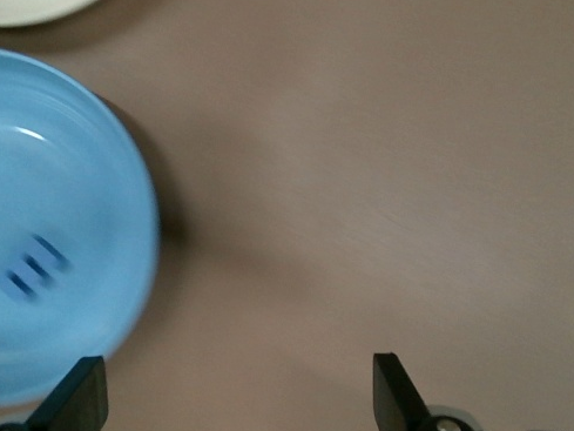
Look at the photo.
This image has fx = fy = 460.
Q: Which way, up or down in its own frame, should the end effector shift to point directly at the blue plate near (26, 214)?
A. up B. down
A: A.
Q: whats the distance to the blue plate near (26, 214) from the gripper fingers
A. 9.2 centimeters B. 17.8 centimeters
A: B.
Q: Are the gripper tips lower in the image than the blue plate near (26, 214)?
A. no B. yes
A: B.
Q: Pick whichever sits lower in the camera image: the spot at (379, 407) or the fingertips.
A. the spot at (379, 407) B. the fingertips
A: A.
